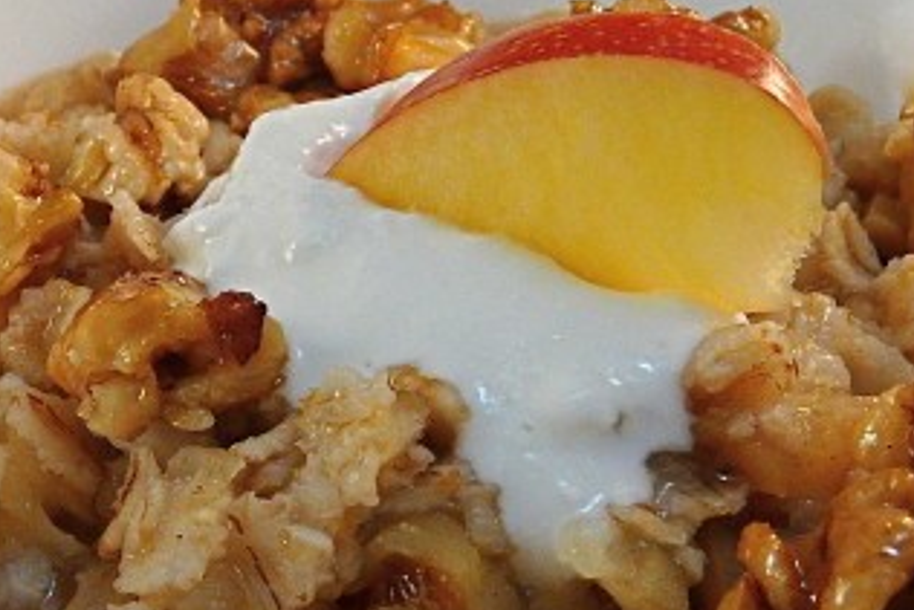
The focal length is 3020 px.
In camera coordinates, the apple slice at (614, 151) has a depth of 31.7 cm.
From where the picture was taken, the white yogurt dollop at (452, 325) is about 31.3 cm away.
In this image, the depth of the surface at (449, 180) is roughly 32.3 cm.
